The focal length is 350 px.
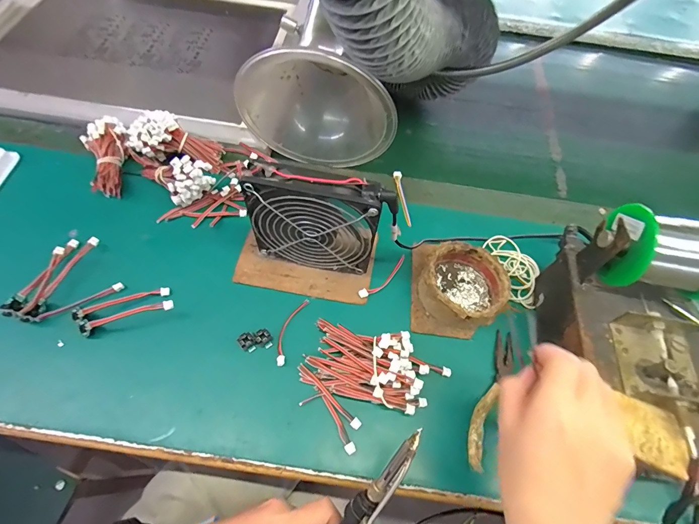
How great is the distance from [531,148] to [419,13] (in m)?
0.306

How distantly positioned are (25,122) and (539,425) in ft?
2.155

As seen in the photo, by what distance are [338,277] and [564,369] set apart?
22.5 centimetres

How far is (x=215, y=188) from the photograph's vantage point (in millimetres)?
422

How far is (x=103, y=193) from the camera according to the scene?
40.6 centimetres

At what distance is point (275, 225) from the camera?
1.087 feet

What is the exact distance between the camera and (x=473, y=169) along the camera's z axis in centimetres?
50.7

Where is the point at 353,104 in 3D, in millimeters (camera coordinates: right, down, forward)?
(5, -193, 434)

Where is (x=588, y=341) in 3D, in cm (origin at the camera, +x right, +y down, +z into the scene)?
(20.1, 6.7, 29.7)

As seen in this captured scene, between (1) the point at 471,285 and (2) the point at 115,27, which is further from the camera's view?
(2) the point at 115,27

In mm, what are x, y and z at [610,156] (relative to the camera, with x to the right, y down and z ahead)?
(377, -152, 510)

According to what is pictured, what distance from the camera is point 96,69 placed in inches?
23.39

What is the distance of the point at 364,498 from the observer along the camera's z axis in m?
0.264

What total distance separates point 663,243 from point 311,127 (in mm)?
364

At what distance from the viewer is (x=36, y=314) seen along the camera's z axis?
33.2cm

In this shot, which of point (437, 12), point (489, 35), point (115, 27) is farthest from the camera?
point (115, 27)

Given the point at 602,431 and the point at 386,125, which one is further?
the point at 386,125

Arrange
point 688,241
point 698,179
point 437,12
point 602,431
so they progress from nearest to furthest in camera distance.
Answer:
1. point 602,431
2. point 688,241
3. point 437,12
4. point 698,179

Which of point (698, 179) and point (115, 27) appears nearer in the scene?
point (698, 179)

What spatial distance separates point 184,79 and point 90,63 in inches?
7.00

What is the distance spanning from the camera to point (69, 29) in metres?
0.575

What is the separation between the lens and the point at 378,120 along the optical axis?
0.386m

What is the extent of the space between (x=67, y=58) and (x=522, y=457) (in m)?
0.803
